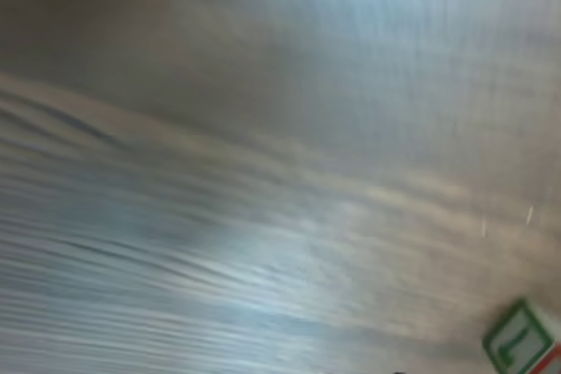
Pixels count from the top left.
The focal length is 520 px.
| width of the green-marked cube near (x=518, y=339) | 2.9 centimetres |
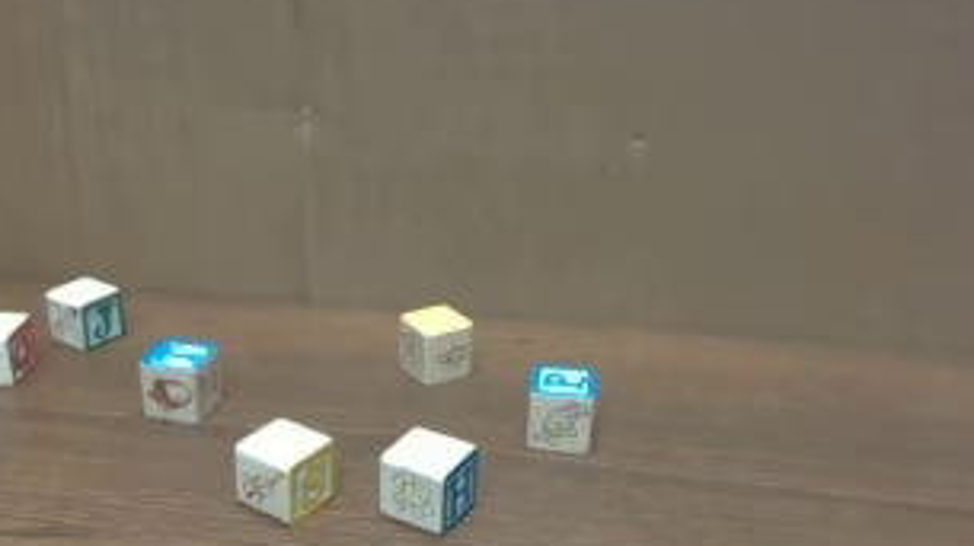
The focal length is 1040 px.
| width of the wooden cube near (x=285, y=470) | 4.1 centimetres |
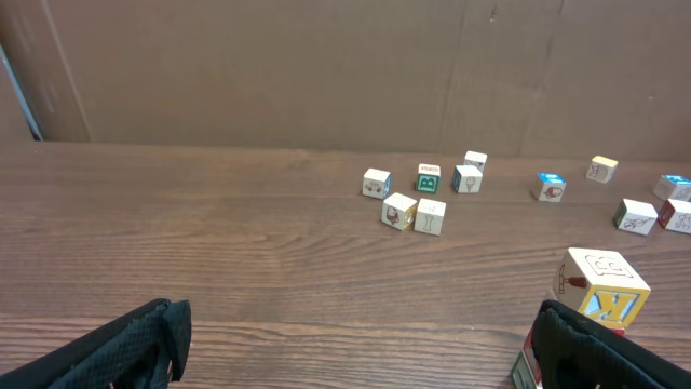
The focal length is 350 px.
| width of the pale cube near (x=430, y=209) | 3.1 centimetres |
